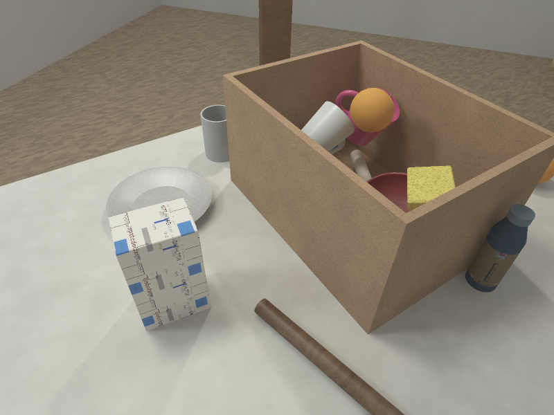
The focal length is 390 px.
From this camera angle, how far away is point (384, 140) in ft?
2.601

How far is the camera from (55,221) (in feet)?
2.285

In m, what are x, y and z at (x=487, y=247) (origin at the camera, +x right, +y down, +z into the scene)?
(0.300, 0.058, 0.563)

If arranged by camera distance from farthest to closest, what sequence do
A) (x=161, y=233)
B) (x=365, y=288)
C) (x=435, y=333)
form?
(x=435, y=333) > (x=365, y=288) > (x=161, y=233)

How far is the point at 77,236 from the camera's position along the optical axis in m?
0.671

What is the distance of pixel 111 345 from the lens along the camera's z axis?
530 millimetres

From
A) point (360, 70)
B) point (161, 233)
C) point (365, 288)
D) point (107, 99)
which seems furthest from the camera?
point (107, 99)

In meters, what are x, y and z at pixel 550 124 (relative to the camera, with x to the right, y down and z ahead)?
(1.574, -0.481, 2.273)

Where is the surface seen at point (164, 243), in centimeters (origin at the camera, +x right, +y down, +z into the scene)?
(-12.9, 4.1, 45.4)

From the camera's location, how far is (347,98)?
2.701 ft

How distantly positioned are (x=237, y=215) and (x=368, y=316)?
0.986ft

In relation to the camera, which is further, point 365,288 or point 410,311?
point 410,311

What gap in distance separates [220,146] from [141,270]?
1.300 ft

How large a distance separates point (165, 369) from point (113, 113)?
2069 millimetres

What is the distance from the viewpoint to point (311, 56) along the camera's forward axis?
704mm

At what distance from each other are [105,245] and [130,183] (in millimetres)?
144

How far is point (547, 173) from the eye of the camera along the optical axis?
0.758 meters

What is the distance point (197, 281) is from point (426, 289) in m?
0.332

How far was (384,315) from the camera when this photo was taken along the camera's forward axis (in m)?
0.539

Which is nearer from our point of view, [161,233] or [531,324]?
[161,233]

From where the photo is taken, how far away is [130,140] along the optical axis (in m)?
2.068

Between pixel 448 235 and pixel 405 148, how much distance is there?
30.3cm
